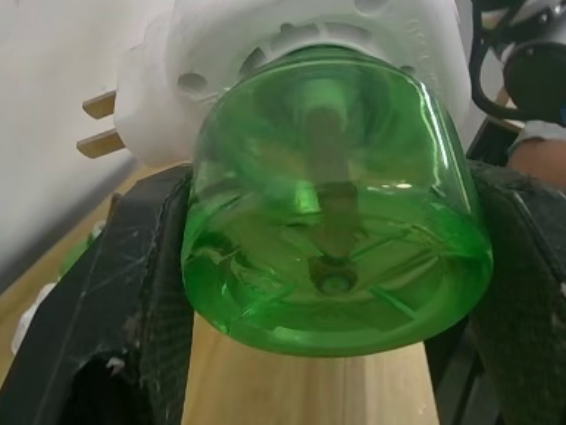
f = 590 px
Q1. Does the translucent green bottle at x=334, y=241 have a width larger than 2 inches?
Options: Yes | No
A1. No

Q2. Need depth of the translucent green bottle at x=334, y=241 from the camera.
Options: 5.5 inches | 0.8 inches | 1.5 inches | 2.9 inches
A2. 2.9 inches

